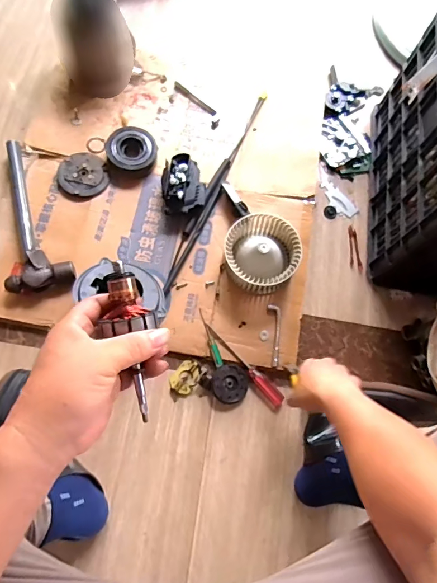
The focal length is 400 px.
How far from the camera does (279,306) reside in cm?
78.7

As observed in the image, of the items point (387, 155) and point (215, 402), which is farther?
point (387, 155)

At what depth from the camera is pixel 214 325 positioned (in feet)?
2.532

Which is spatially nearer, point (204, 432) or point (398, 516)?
point (398, 516)

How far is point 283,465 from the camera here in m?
0.723

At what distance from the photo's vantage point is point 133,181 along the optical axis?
863 millimetres

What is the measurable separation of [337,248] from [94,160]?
21.96 inches

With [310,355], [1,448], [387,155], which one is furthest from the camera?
[387,155]

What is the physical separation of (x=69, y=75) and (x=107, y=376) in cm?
86.1

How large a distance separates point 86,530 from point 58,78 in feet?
3.074

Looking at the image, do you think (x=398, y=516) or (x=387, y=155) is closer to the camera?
(x=398, y=516)

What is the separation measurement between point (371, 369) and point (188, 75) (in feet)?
2.603

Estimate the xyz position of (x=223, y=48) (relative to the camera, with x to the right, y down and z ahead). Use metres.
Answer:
(0.013, -0.609, 1.003)

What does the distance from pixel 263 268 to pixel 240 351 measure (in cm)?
16.3

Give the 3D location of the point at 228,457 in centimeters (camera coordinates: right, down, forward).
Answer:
(1.9, 29.8, 71.8)

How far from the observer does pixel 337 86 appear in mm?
974

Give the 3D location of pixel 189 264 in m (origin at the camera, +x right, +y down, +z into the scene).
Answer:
(-0.058, -0.053, 0.805)

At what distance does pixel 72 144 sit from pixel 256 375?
63.1 centimetres

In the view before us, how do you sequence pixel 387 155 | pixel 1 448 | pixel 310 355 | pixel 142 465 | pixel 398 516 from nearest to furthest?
pixel 1 448
pixel 398 516
pixel 142 465
pixel 310 355
pixel 387 155

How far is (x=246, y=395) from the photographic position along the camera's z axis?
74.7 centimetres

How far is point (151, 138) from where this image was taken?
0.860 m

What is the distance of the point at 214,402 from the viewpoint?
741 millimetres

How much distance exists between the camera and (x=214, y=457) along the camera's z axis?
0.714 metres
